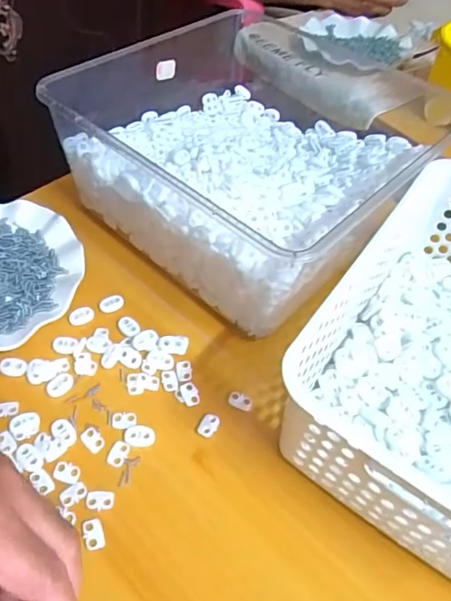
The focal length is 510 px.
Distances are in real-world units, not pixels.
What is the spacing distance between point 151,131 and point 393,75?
1.482 feet

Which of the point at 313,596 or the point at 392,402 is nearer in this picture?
the point at 313,596

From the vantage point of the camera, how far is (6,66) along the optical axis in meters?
0.686

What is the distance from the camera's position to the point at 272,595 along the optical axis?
1.125ft

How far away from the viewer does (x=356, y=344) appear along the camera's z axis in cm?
43.7

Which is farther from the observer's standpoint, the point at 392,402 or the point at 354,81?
the point at 354,81

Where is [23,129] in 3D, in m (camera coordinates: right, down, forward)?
(-0.322, -0.273, 0.773)

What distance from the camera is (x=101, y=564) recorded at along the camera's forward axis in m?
0.338

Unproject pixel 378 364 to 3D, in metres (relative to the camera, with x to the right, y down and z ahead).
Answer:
(0.121, 0.050, 0.421)

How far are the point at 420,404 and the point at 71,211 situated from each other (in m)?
0.380

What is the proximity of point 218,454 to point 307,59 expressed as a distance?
66.2 centimetres

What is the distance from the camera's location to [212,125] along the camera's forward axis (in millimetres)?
598

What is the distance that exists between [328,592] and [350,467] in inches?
3.40

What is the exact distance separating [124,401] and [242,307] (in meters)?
0.122

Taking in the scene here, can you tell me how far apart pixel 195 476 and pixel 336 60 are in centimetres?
68.0

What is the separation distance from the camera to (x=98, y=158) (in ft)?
1.476

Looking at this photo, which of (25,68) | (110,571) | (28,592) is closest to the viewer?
(28,592)

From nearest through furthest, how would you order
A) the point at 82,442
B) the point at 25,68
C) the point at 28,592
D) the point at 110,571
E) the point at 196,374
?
the point at 28,592
the point at 110,571
the point at 82,442
the point at 196,374
the point at 25,68

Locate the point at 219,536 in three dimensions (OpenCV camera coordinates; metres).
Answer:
(-0.005, 0.159, 0.360)

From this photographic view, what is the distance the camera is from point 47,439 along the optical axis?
376 mm

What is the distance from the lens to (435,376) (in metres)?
0.420

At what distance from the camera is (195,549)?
1.158ft

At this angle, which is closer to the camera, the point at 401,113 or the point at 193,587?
the point at 193,587
